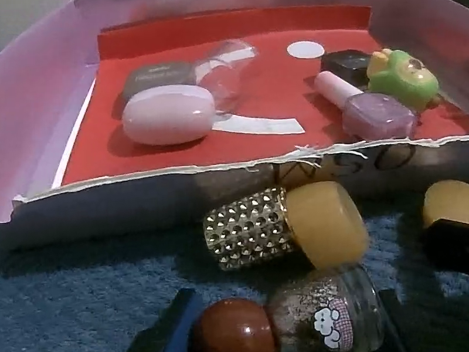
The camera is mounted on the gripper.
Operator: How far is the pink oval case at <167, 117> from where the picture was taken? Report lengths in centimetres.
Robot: 17.7 cm.
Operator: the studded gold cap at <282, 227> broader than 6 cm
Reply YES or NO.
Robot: NO.
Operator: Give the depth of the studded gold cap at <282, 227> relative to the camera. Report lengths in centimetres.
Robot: 12.4 cm.
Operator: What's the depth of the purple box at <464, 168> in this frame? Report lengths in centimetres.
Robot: 16.1 cm.
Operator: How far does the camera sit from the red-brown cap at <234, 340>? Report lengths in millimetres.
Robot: 96 mm.
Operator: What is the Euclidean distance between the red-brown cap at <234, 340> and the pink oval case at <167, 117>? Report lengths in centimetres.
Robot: 12.5 cm.
